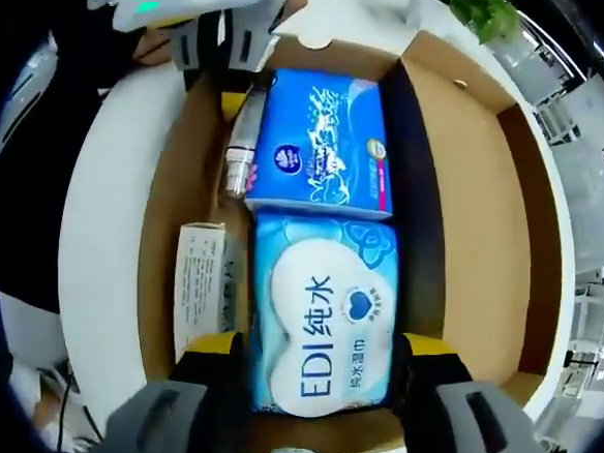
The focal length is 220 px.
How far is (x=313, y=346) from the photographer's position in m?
0.108

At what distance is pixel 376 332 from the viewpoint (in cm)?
11.4

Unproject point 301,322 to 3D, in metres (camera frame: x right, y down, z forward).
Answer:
(-0.001, 0.052, 0.110)

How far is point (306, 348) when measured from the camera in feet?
0.352

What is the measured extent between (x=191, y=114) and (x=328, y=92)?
0.106m

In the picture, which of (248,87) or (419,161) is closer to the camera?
(419,161)

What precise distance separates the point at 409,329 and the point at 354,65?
21.4cm

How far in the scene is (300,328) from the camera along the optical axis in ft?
0.359

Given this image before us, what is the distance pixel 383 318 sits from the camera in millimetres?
116

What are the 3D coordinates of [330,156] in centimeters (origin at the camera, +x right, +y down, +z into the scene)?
(1.8, -4.6, 13.6)

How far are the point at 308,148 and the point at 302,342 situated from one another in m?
0.118

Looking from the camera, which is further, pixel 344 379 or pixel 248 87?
pixel 248 87

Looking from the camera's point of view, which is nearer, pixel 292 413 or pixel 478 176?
pixel 292 413

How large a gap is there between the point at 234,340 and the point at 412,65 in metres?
0.239

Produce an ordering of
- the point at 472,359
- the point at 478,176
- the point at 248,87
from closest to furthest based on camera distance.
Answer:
1. the point at 472,359
2. the point at 478,176
3. the point at 248,87

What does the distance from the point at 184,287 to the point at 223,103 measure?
0.149m

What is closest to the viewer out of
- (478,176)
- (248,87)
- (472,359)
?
(472,359)

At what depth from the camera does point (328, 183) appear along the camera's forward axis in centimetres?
13.3

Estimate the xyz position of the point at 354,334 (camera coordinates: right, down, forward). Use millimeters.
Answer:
(30, 62, 112)

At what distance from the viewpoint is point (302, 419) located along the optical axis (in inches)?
3.88

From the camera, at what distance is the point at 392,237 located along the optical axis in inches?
5.25

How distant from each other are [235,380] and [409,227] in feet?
0.424

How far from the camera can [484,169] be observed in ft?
0.403
